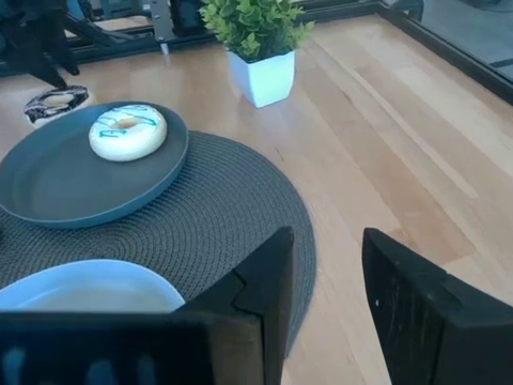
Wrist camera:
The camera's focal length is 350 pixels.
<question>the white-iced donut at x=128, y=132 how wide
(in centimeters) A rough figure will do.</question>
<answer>About 8 cm</answer>
